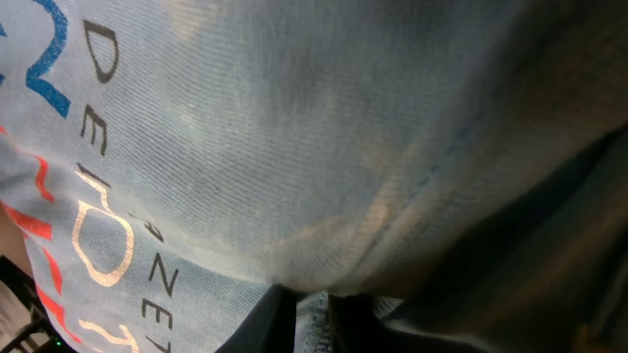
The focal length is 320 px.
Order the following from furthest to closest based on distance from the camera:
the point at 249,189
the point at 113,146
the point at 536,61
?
the point at 113,146, the point at 249,189, the point at 536,61

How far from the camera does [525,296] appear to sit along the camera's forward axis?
71 millimetres

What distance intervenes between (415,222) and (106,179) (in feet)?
0.345

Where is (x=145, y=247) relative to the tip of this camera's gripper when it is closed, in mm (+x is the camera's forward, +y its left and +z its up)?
(24, 62, 8)

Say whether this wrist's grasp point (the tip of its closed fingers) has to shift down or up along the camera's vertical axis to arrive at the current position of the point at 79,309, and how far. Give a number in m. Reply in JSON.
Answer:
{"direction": "down", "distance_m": 0.029}

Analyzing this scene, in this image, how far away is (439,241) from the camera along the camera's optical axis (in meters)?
0.073

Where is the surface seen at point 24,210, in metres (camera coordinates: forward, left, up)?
(0.145, 0.132, -0.016)

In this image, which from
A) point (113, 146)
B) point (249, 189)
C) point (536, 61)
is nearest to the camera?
point (536, 61)

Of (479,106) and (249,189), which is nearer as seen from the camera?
(479,106)

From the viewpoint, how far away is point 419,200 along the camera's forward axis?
69 millimetres

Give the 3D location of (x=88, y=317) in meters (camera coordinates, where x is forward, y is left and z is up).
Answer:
(0.149, 0.105, -0.067)

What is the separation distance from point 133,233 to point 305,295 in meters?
0.074

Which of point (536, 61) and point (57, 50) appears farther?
point (57, 50)

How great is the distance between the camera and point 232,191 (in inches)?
3.41

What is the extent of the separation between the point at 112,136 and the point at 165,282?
0.055 m

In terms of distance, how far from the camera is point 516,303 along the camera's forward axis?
7.3 cm

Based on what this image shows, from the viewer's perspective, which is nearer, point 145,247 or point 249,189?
point 249,189

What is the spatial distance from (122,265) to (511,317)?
13.2 cm

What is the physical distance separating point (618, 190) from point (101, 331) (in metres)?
0.195

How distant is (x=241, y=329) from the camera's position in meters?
0.062

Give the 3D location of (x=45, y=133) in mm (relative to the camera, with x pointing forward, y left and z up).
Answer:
(124, 105, 16)

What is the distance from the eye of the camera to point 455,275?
0.077 metres

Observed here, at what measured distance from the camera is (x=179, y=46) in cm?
8.3

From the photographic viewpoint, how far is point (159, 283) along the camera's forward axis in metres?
0.118

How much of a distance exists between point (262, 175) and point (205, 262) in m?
0.043

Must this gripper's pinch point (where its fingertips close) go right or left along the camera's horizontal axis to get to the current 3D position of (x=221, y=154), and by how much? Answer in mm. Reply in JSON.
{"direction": "left", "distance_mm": 24}

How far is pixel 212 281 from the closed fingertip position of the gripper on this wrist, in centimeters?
3.7
